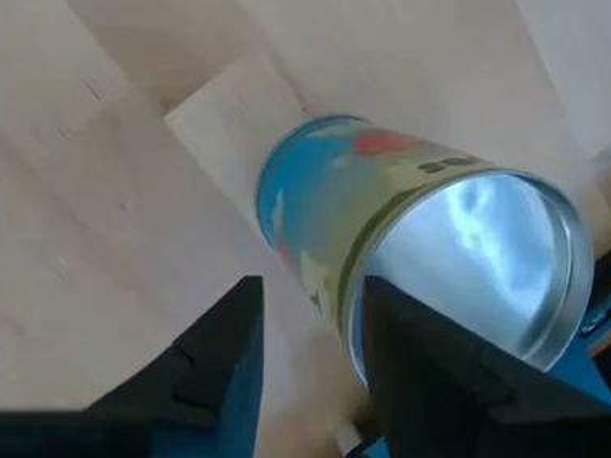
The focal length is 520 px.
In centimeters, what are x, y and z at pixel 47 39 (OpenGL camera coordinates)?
(-8.8, 6.4, -16.8)

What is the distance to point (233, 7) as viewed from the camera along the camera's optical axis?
0.600 ft

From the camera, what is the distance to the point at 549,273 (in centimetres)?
14.9

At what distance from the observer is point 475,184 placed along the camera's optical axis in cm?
13.7

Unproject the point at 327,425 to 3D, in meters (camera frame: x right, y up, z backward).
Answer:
(0.010, -0.097, -0.263)

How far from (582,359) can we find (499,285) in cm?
14.9

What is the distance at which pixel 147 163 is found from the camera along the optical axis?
19.2cm

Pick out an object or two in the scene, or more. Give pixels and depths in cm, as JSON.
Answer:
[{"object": "blue-labelled can", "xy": [418, 249], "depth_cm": 14.0}]

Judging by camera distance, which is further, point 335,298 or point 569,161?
point 569,161

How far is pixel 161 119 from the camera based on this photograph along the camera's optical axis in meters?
0.189

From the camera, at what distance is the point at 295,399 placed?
0.825 ft

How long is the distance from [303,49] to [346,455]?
18.5cm

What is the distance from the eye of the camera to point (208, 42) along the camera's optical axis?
18.4 centimetres

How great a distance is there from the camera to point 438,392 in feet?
0.257

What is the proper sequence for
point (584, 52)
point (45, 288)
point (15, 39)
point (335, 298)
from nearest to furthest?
point (335, 298) < point (15, 39) < point (45, 288) < point (584, 52)

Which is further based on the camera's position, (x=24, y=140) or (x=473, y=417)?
(x=24, y=140)

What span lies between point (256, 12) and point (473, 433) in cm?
16.2
